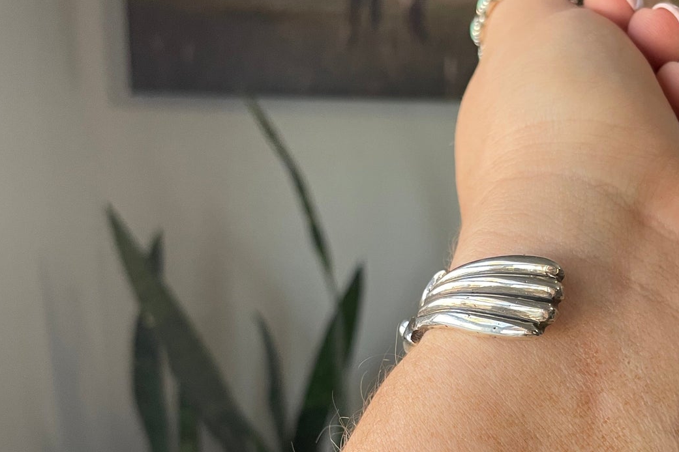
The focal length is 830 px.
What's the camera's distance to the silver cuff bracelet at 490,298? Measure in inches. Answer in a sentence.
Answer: Along the camera's viewing axis, the silver cuff bracelet at 490,298 is 6.2 in out.
